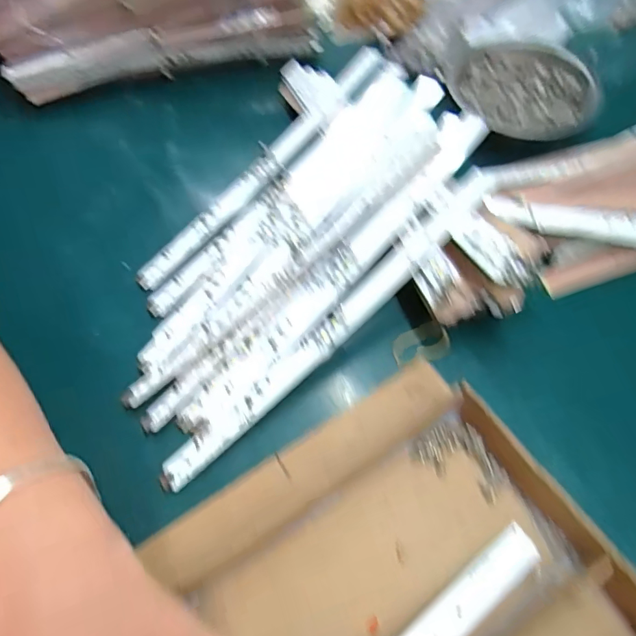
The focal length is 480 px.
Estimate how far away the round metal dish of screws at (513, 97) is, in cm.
41.9
